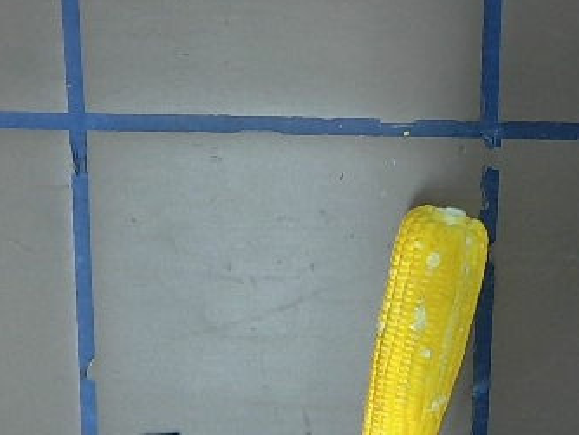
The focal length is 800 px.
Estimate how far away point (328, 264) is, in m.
0.481
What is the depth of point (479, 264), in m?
0.437
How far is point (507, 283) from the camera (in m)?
0.476
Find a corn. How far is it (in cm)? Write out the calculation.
Pixel: (437, 260)
Endpoints: (375, 353), (459, 370)
Apparent span = √((459 − 375)² + (370 − 353)²) = 86 px
Physical span ≈ 4.7 cm
Distance = focal length × physical span / apparent span = 800 × 4.7 / 86 = 43.7 cm
